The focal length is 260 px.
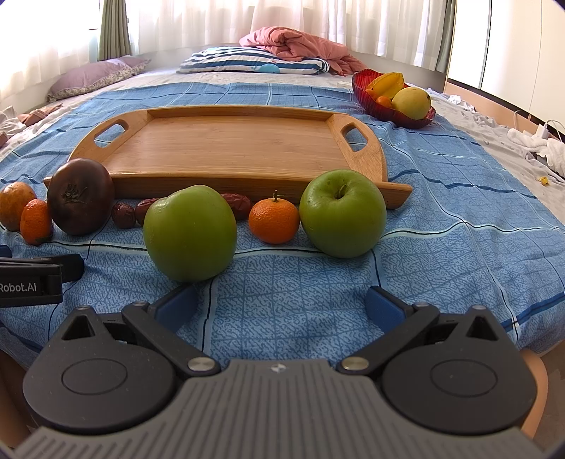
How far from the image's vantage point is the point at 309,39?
3.508 ft

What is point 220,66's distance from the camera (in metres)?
1.04

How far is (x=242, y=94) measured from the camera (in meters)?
0.57

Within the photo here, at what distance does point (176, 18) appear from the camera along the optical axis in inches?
49.41

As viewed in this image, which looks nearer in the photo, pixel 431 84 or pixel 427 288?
pixel 427 288

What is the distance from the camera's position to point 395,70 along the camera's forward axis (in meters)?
1.48

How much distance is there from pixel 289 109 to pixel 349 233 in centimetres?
31.6

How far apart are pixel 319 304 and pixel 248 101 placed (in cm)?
50.4

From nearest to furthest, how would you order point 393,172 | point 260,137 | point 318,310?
point 318,310
point 393,172
point 260,137

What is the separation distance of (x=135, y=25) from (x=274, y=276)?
200.4cm

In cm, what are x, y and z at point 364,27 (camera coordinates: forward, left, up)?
(130.8, -55.9, 129.2)

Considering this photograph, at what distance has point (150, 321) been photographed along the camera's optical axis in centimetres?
7.3

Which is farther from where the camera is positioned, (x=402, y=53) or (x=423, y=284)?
(x=402, y=53)

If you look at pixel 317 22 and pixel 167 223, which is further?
pixel 317 22

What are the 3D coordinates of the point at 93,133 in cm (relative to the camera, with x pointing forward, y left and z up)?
(26.9, 24.6, 12.0)

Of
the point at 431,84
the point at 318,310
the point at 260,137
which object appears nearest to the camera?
the point at 318,310

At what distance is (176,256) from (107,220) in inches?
4.36

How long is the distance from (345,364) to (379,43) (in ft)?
6.28

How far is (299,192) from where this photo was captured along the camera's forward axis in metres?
0.22

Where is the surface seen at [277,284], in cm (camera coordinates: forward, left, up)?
(15.5, 0.1, -3.6)

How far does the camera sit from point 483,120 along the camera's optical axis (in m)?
0.76

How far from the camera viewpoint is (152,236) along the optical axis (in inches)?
5.23

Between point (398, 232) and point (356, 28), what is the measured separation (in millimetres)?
1748
